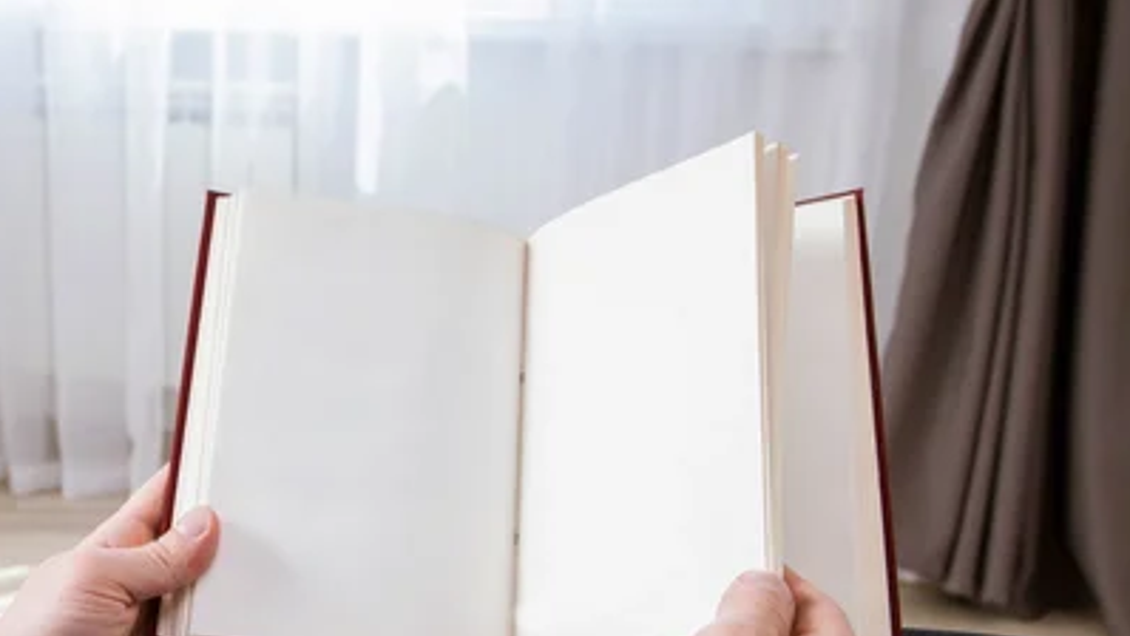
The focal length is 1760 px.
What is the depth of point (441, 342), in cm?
73.9
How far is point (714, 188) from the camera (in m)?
0.668
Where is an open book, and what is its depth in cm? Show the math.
Position in the image: (529, 421)
Opposite edges: (177, 461), (875, 381)
Span in the image = √((875 − 177)² + (461 − 381)²) = 703 px
True span ≈ 27.9 cm
Depth = focal length × true span / span in the image = 1760 × 27.9 / 703 = 69.8 cm
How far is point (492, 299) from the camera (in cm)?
75.1
